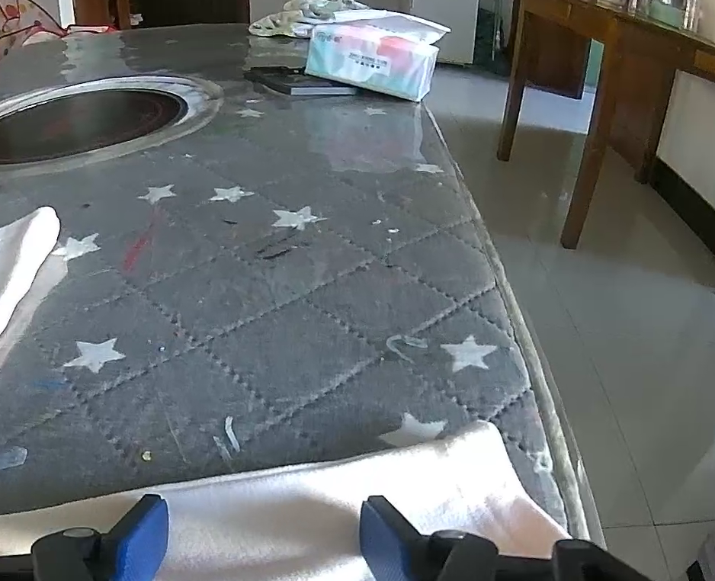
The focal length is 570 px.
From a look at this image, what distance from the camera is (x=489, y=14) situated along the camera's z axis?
12.225 ft

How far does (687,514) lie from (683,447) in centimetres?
18.7

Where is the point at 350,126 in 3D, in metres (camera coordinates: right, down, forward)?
(-0.003, -0.139, 0.467)

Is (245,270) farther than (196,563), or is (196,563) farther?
(245,270)

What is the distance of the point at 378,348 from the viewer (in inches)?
9.23

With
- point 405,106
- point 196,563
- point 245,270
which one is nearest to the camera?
point 196,563

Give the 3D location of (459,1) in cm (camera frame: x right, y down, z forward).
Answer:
(77.0, -201.4, 355.2)

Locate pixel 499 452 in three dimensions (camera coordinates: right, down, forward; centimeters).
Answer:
(4.8, 5.1, 17.6)

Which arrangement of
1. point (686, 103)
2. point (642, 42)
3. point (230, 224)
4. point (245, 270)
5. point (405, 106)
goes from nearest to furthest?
point (245, 270) < point (230, 224) < point (405, 106) < point (642, 42) < point (686, 103)

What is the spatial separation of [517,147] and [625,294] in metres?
1.15

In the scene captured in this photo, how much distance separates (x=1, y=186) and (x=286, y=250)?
23.5 centimetres

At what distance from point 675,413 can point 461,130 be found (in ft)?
5.79

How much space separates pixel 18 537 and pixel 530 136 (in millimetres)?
2870

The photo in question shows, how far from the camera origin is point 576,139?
9.094 feet

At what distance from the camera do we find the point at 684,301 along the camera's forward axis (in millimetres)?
1601

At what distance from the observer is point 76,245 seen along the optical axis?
284 millimetres

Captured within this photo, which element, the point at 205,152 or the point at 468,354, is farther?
the point at 205,152

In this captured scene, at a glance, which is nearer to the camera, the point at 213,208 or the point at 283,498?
the point at 283,498

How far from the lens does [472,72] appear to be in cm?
376.1

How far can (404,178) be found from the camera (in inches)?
15.13

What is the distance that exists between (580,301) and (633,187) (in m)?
1.15

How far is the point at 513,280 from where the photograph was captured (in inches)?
61.70

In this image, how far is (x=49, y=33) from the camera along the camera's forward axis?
2.82 meters
